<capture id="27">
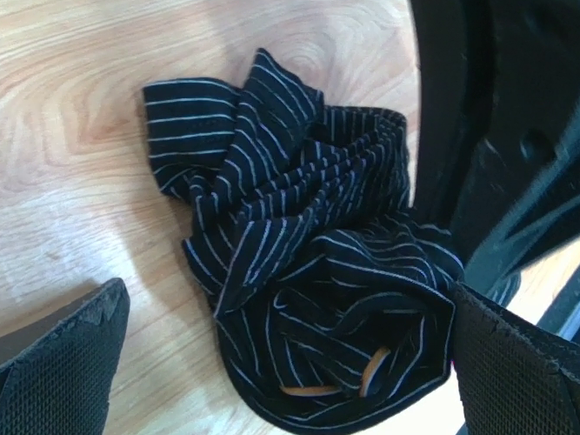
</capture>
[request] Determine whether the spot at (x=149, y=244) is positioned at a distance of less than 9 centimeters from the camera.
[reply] No.
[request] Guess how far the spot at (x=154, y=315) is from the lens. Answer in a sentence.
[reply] The photo places the spot at (x=154, y=315) at a depth of 16.1 centimeters.
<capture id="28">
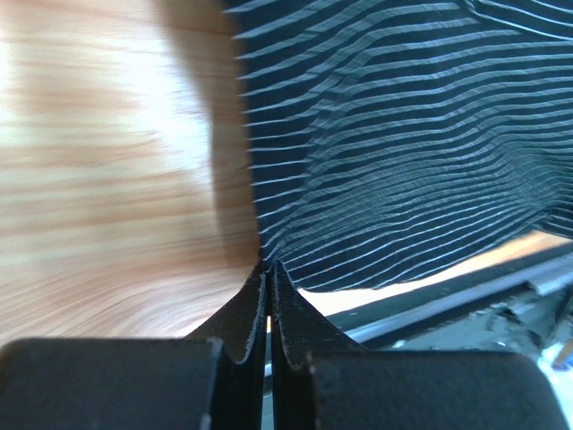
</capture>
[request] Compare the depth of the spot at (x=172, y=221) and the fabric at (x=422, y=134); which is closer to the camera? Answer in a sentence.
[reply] Of the spot at (x=172, y=221) and the fabric at (x=422, y=134), the camera is closer to the spot at (x=172, y=221).
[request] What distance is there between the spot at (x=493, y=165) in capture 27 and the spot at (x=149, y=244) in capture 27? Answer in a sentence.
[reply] The distance of the spot at (x=493, y=165) in capture 27 from the spot at (x=149, y=244) in capture 27 is about 9.6 centimeters.
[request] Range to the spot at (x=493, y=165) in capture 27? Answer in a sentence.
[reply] The estimated depth of the spot at (x=493, y=165) in capture 27 from the camera is 13.2 centimeters.
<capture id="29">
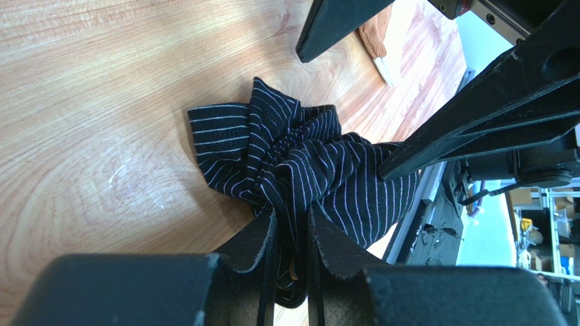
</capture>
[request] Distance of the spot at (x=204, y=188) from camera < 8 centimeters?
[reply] No.
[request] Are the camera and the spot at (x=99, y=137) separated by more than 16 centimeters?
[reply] No.
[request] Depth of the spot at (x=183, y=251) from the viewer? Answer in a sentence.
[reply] The camera is separated from the spot at (x=183, y=251) by 12.6 centimeters.
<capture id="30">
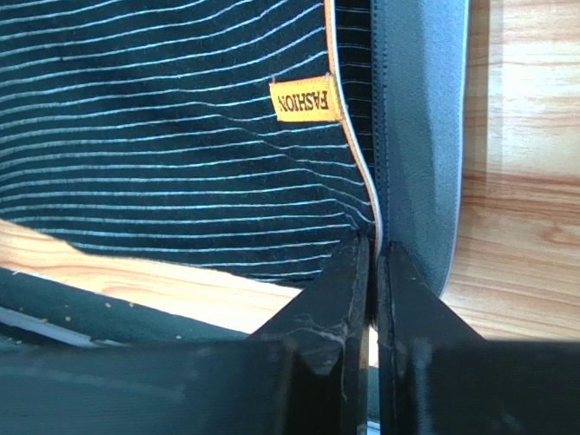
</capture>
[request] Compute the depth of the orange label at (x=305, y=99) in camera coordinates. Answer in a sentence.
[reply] Relative to the camera, the orange label at (x=305, y=99) sits at a depth of 15.7 centimeters.
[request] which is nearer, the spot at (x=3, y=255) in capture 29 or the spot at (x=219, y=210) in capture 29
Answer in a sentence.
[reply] The nearer to the camera, of the spot at (x=3, y=255) in capture 29 and the spot at (x=219, y=210) in capture 29, is the spot at (x=3, y=255) in capture 29.
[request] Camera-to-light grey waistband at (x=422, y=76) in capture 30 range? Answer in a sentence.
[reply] The light grey waistband at (x=422, y=76) in capture 30 is at a depth of 13.6 centimeters.
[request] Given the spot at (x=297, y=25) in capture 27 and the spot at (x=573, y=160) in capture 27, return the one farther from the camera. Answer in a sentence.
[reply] Between the spot at (x=297, y=25) in capture 27 and the spot at (x=573, y=160) in capture 27, the object deeper in the scene is the spot at (x=297, y=25) in capture 27.
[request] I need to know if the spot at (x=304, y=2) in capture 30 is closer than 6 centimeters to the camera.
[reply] No.
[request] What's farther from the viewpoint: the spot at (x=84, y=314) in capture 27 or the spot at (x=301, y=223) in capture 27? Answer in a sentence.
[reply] For the spot at (x=84, y=314) in capture 27 versus the spot at (x=301, y=223) in capture 27, the deeper object is the spot at (x=301, y=223) in capture 27.
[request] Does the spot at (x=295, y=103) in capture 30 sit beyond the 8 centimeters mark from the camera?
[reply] Yes.
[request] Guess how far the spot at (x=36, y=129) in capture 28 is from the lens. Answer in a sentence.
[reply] The depth of the spot at (x=36, y=129) in capture 28 is 9.4 centimeters.
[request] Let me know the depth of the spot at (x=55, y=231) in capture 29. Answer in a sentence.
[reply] The spot at (x=55, y=231) in capture 29 is at a depth of 9.5 centimeters.
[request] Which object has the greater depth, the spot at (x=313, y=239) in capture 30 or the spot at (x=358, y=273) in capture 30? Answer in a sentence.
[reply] Of the spot at (x=313, y=239) in capture 30 and the spot at (x=358, y=273) in capture 30, the more remote from the camera is the spot at (x=313, y=239) in capture 30.
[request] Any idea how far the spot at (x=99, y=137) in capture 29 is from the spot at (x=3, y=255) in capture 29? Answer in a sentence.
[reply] The estimated distance from the spot at (x=3, y=255) in capture 29 to the spot at (x=99, y=137) in capture 29 is 4.4 centimeters.
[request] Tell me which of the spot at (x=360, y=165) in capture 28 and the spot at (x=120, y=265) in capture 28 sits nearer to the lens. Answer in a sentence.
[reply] Looking at the spot at (x=360, y=165) in capture 28 and the spot at (x=120, y=265) in capture 28, the camera sits closer to the spot at (x=120, y=265) in capture 28.
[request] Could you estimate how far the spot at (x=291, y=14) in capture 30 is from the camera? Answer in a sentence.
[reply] The estimated depth of the spot at (x=291, y=14) in capture 30 from the camera is 15.2 centimeters.
